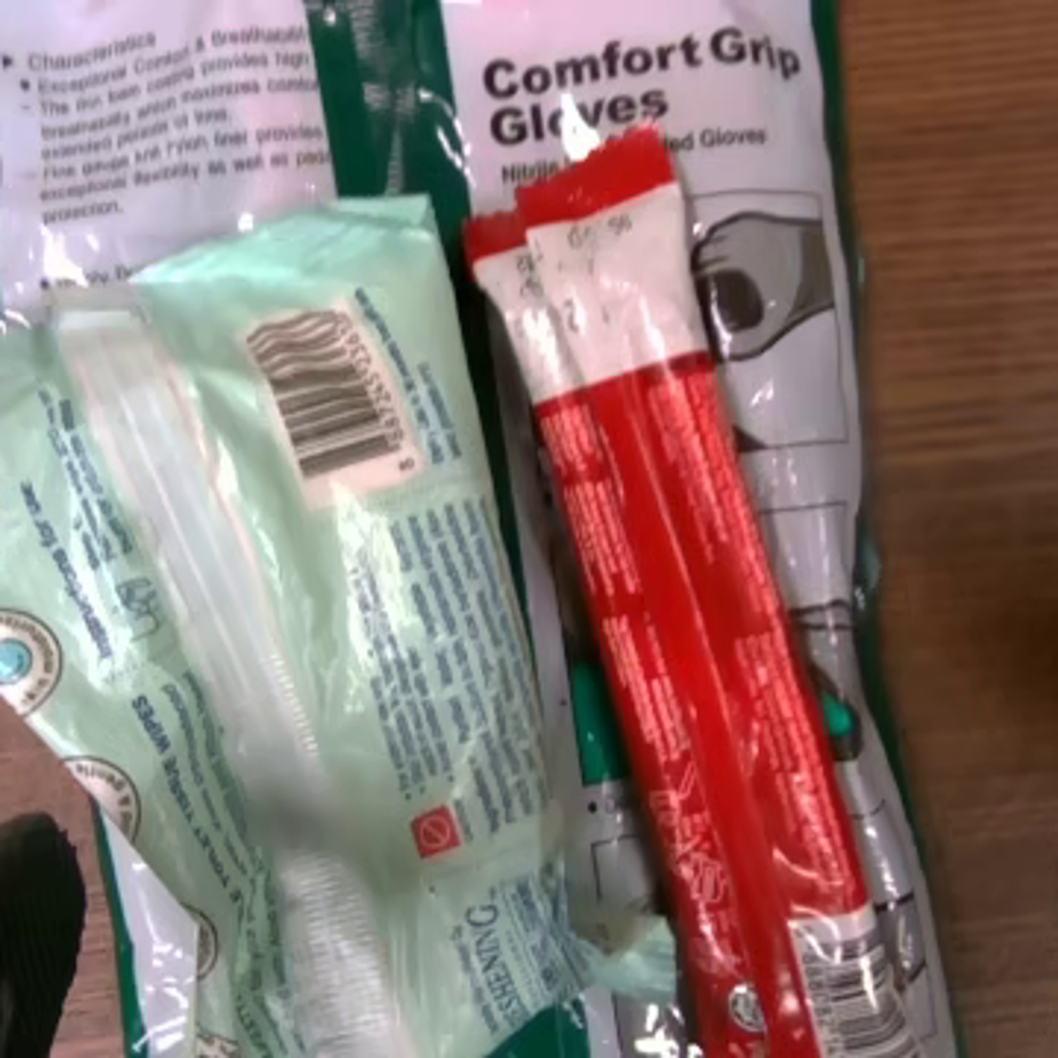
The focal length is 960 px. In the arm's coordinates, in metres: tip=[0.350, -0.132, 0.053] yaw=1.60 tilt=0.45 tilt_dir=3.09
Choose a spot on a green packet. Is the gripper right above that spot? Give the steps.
Green packet: pixel (168, 504)
Going straight down, the gripper lands at: (561, 780)
Error right in the picture ≈ -0.050 m
Error up in the picture ≈ 0.036 m
Picture right, in the arm's axes = (cos(yaw), sin(yaw)) = (cos(1.60), sin(1.60)) = (-0.029, 1.000)
Picture up, in the arm's axes = (-sin(yaw), cos(yaw)) = (-1.000, -0.029)
Move = error right * picture right + error up * picture up = -0.050 * (-0.029, 1.000) + 0.036 * (-1.000, -0.029) = (-0.035, -0.051) m
New position = tip + move = (0.350, -0.132) + (-0.035, -0.051) = (0.315, -0.183) m
Length of the move = sqrt((-0.035)^2 + (-0.051)^2) = 0.062 m
Lined up (within 0.02 m)? 0.062 >= 0.02, so no
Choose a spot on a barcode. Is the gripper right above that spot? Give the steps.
Barcode: pixel (336, 409)
Going straight down, the gripper lands at: (561, 780)
Error right in the picture ≈ -0.030 m
Error up in the picture ≈ 0.049 m
Picture right, in the arm's axes = (cos(yaw), sin(yaw)) = (cos(1.60), sin(1.60)) = (-0.029, 1.000)
Picture up, in the arm's axes = (-sin(yaw), cos(yaw)) = (-1.000, -0.029)
Move = error right * picture right + error up * picture up = -0.030 * (-0.029, 1.000) + 0.049 * (-1.000, -0.029) = (-0.048, -0.031) m
New position = tip + move = (0.350, -0.132) + (-0.048, -0.031) = (0.302, -0.163) m
Length of the move = sqrt((-0.048)^2 + (-0.031)^2) = 0.057 m
Lined up (within 0.02 m)? 0.057 >= 0.02, so no
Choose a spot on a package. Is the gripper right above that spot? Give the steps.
Package: pixel (548, 72)
Going straight down, the gripper lands at: (561, 780)
Error right in the picture ≈ -0.003 m
Error up in the picture ≈ 0.103 m
Picture right, in the arm's axes = (cos(yaw), sin(yaw)) = (cos(1.60), sin(1.60)) = (-0.029, 1.000)
Picture up, in the arm's axes = (-sin(yaw), cos(yaw)) = (-1.000, -0.029)
Move = error right * picture right + error up * picture up = -0.003 * (-0.029, 1.000) + 0.103 * (-1.000, -0.029) = (-0.103, -0.006) m
New position = tip + move = (0.350, -0.132) + (-0.103, -0.006) = (0.247, -0.138) m
Length of the move = sqrt((-0.103)^2 + (-0.006)^2) = 0.103 m
Lined up (within 0.02 m)? 0.103 >= 0.02, so no
